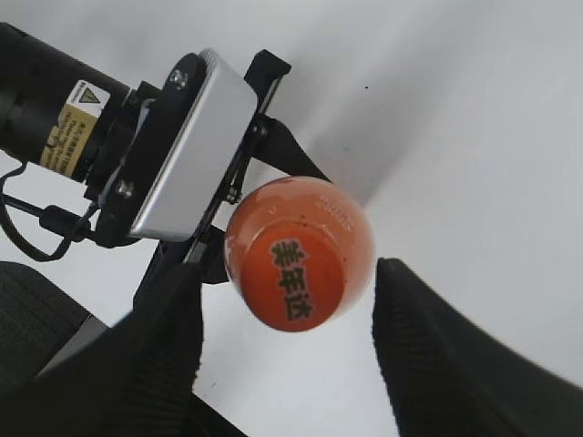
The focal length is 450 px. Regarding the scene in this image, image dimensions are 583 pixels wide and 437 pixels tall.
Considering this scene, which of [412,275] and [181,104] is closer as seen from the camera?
[412,275]

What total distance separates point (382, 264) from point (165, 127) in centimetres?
9.7

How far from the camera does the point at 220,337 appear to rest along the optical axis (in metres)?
0.369

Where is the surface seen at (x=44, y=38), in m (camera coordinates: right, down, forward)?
(-0.208, -0.136, 0.376)

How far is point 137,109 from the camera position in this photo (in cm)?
20.7

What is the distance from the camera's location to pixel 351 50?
0.354 m

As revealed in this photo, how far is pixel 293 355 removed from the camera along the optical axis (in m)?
0.364

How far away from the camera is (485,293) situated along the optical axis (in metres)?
0.351

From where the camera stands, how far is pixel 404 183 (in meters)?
0.354

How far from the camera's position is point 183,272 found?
0.357ft

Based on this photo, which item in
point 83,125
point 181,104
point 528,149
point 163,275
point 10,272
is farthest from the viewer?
point 10,272

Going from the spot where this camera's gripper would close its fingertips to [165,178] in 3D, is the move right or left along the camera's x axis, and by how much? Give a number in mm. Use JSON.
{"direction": "left", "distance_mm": 45}

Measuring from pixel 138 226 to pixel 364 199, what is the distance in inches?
8.86

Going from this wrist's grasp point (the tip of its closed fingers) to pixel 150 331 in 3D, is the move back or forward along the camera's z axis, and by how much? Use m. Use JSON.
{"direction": "back", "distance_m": 0.037}

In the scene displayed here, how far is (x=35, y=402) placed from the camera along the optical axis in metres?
0.063

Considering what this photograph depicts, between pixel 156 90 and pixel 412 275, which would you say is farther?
pixel 156 90

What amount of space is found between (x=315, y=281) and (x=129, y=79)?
313 millimetres

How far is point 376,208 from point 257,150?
14.2 centimetres

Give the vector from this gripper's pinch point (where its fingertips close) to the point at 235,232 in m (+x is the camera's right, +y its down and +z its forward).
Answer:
(-0.021, -0.013, 0.053)

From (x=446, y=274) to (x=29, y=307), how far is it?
1226mm

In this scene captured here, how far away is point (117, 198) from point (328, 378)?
261 mm

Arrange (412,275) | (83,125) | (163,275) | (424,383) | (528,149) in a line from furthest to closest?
(528,149) → (163,275) → (83,125) → (412,275) → (424,383)

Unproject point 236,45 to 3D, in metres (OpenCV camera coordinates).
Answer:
(-0.046, -0.127, 0.362)

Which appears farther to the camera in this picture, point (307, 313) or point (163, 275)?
point (163, 275)

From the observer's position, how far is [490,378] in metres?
0.069

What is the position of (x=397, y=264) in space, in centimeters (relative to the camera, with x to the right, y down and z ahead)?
(2.7, 1.6, 11.5)

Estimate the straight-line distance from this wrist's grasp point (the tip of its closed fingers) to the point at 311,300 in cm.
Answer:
0.6
